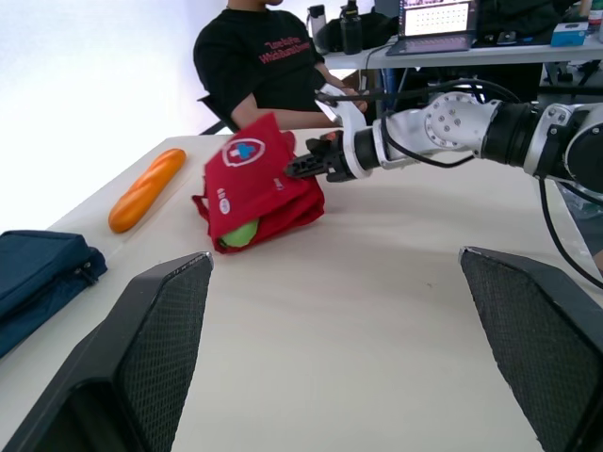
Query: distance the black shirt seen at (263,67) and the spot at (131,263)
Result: roughly 702 mm
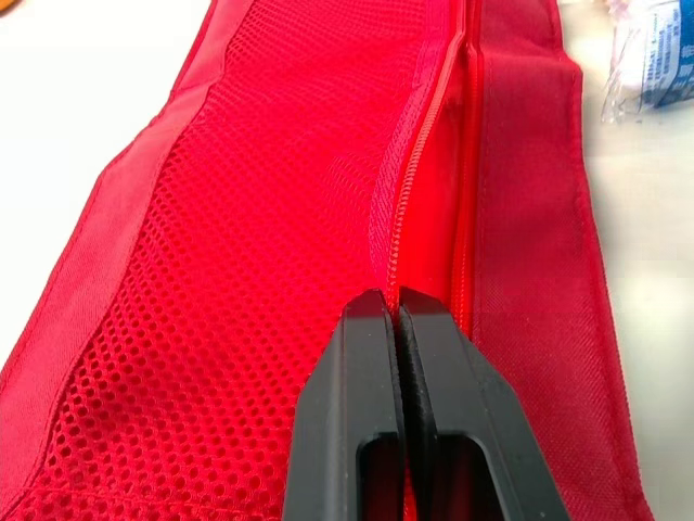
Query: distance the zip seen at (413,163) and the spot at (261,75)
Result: roughly 102 mm
